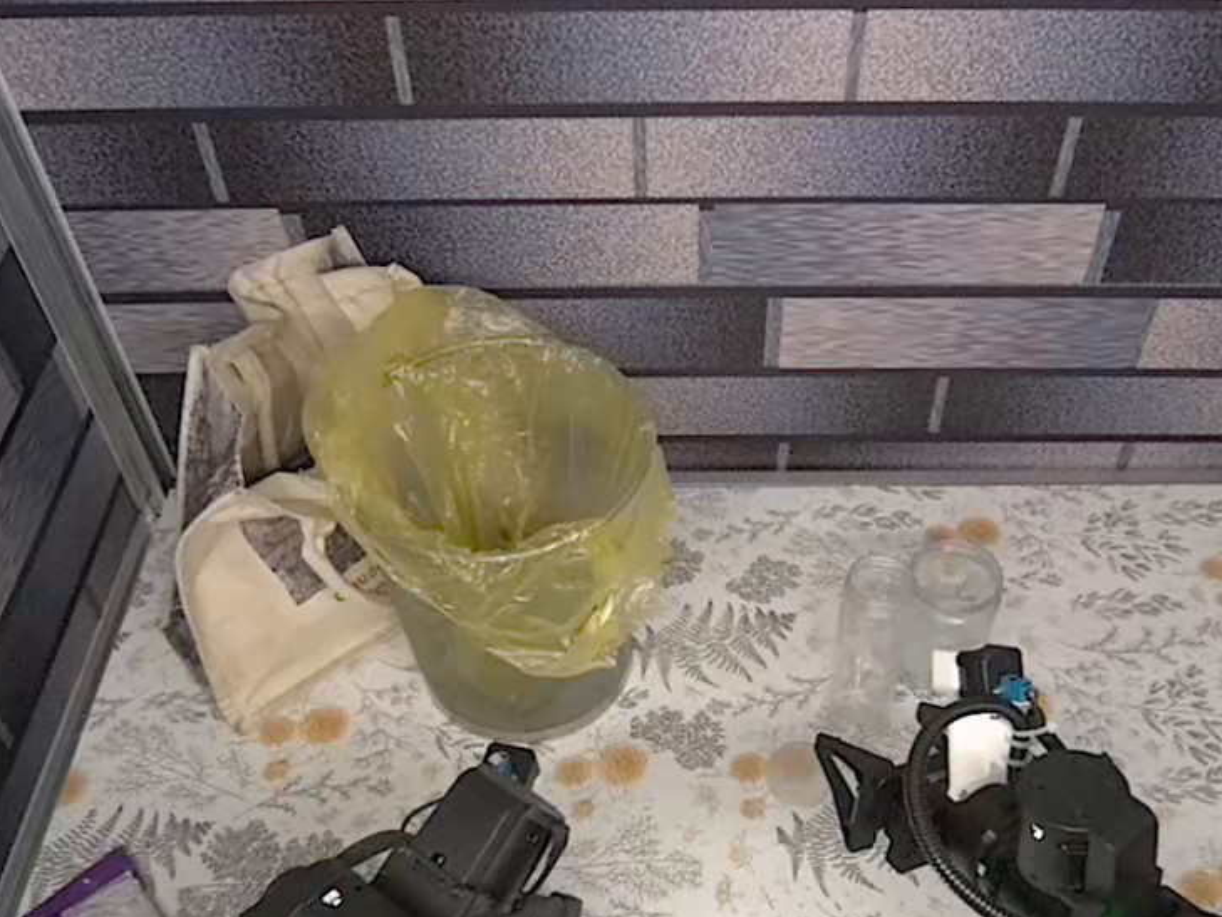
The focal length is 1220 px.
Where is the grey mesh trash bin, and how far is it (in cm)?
(473, 686), 103.1 cm
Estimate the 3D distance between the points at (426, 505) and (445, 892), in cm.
45.6
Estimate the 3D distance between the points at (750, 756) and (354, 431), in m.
0.42
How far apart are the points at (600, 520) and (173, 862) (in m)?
0.46
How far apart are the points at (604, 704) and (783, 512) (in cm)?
29.1
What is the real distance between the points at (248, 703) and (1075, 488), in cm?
81.9
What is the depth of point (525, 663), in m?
0.91
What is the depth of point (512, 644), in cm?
90.5
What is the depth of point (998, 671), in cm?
70.7
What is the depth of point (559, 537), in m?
0.83
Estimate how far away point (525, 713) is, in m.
1.05
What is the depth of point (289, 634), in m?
1.03
